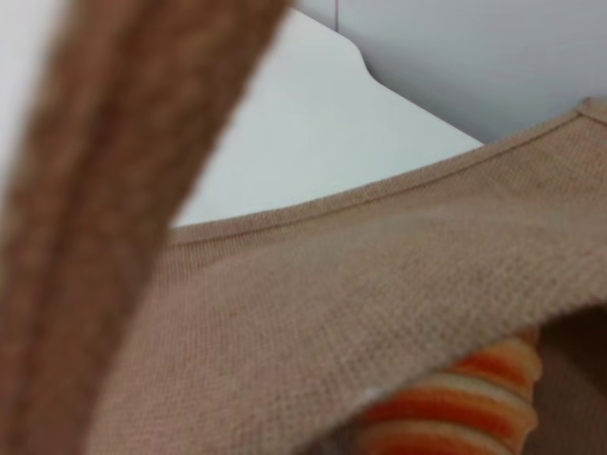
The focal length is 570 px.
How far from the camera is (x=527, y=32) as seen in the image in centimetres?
34.6

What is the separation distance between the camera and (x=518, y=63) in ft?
1.19

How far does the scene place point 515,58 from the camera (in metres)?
0.36

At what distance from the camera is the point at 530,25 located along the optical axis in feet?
1.12

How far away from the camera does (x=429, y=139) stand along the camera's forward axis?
1.291ft
